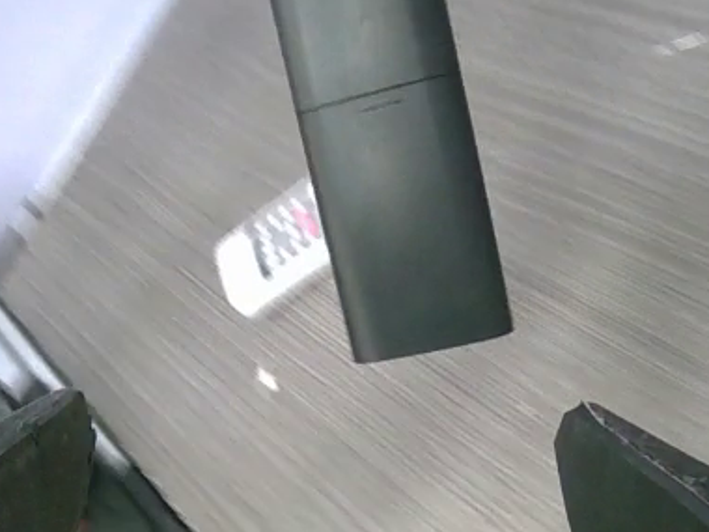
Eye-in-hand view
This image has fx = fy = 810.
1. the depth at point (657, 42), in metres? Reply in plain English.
From the viewpoint of this photo, point (657, 42) is 0.433 m away.
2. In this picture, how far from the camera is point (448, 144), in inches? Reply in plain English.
Point (448, 144) appears at a camera distance of 7.3 in.
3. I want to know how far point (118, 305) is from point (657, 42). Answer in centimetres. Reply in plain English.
The vector from point (118, 305) to point (657, 42) has a length of 39.6 cm.
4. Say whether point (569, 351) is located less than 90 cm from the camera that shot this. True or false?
true
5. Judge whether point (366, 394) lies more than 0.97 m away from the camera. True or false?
false
